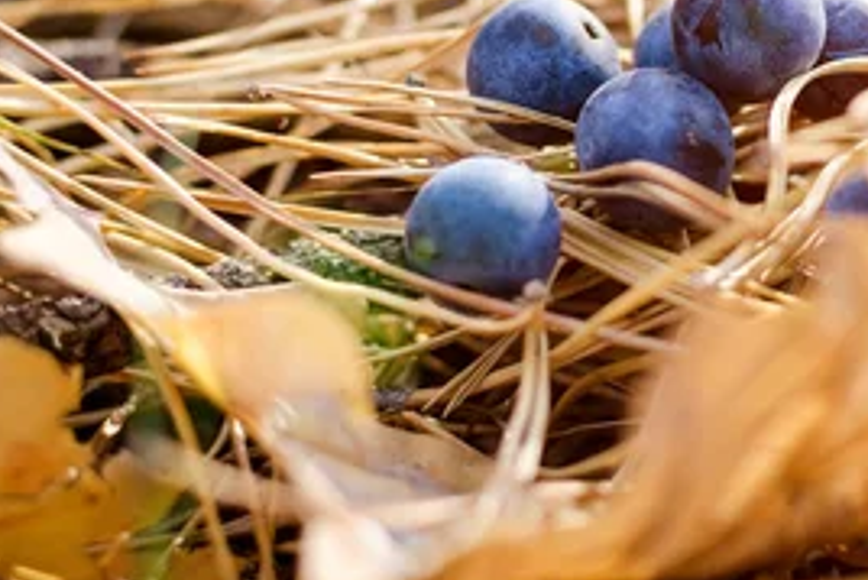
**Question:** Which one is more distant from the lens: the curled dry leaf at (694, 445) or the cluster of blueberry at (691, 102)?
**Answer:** cluster of blueberry

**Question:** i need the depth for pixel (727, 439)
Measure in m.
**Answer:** 0.174

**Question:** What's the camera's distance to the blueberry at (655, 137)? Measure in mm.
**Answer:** 207

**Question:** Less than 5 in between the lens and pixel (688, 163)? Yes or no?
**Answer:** no

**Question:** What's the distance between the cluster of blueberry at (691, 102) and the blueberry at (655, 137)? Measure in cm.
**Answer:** 0.4

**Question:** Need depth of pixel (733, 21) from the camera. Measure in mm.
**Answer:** 212

